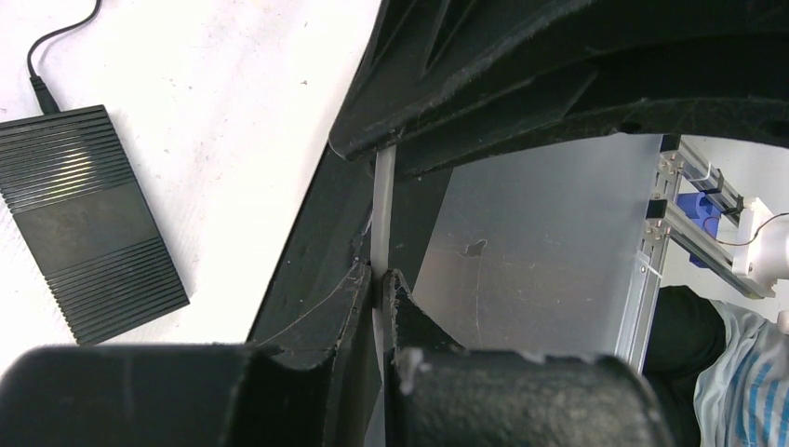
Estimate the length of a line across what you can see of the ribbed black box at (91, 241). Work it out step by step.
Real span ≈ 13.6 cm
Edge pixels: (38, 117), (129, 328)
Apparent span = √((129 - 38)² + (328 - 117)²) = 230 px
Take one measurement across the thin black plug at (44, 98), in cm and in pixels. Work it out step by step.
Real span ≈ 2.4 cm
Edge pixels: (33, 76), (52, 113)
Apparent span = √((52 - 33)² + (113 - 76)²) = 42 px
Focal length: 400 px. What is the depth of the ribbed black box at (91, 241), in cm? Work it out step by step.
Depth = focal length × real span / apparent span = 400 × 13.6 / 230 = 23.7 cm
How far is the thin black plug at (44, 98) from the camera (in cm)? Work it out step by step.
Depth = focal length × real span / apparent span = 400 × 2.4 / 42 = 22.9 cm
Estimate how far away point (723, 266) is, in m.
0.724
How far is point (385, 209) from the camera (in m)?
0.134
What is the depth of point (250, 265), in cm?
32.1
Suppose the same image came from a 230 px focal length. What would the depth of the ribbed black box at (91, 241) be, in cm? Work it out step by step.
Depth = focal length × real span / apparent span = 230 × 13.6 / 230 = 13.6 cm
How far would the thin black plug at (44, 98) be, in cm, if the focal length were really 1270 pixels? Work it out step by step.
Depth = focal length × real span / apparent span = 1270 × 2.4 / 42 = 72.6 cm
